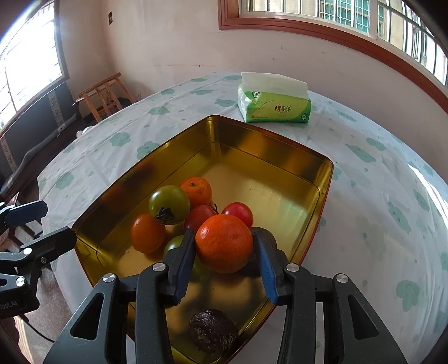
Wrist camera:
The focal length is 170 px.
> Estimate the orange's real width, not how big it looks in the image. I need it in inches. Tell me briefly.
Around 1.5 in, I'd say.
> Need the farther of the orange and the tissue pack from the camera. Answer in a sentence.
The tissue pack is deeper.
